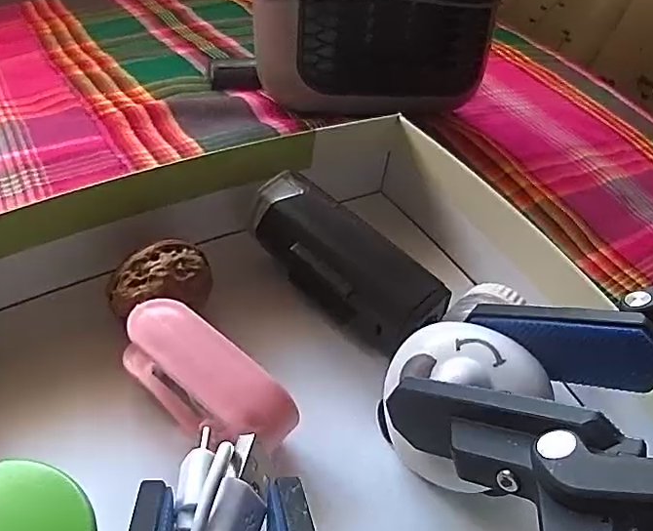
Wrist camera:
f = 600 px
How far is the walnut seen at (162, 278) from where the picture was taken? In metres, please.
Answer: 0.155
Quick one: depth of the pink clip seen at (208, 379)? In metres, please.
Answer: 0.134
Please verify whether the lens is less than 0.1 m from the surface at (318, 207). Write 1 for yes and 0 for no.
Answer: 0
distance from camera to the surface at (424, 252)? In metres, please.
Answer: 0.215
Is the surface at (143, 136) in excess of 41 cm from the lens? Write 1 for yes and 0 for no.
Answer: 0
